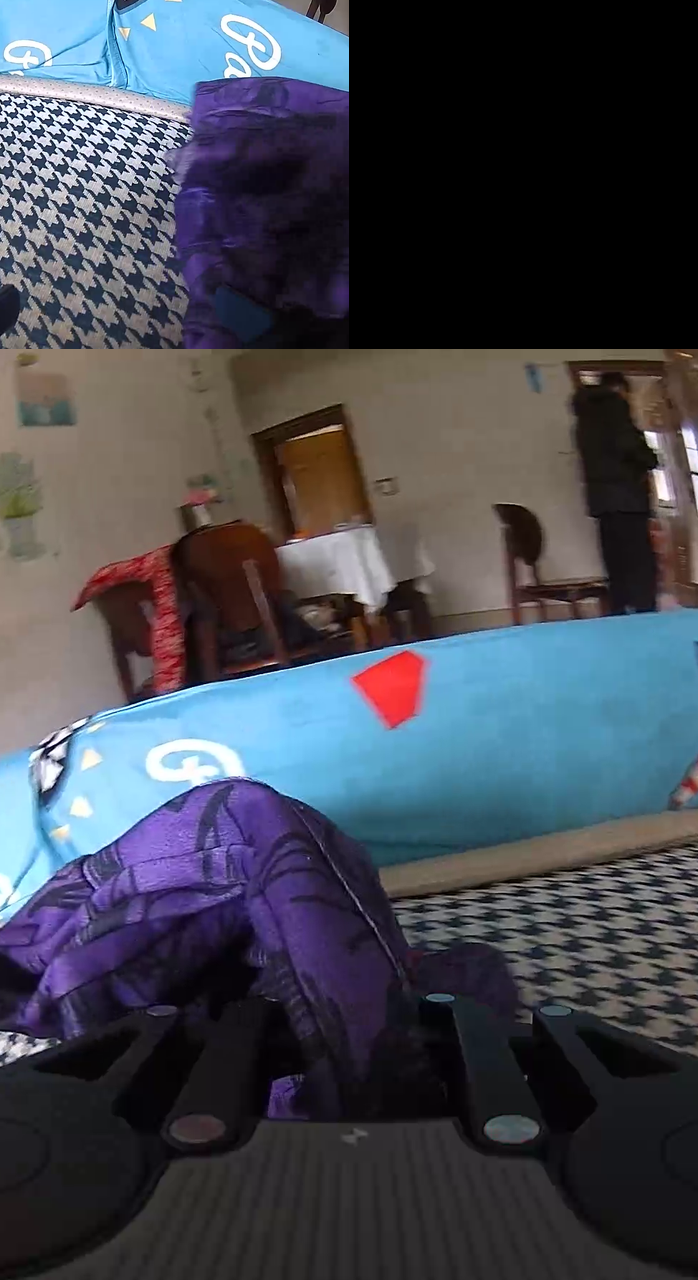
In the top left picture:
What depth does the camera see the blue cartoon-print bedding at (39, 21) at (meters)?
~0.358 meters
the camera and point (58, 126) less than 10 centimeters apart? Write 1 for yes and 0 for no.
0
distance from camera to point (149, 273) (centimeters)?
~22.6 centimeters
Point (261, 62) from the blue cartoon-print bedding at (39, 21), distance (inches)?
~11.4 inches
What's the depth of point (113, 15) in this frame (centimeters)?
~35.2 centimeters
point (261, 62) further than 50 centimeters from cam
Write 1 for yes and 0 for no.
0
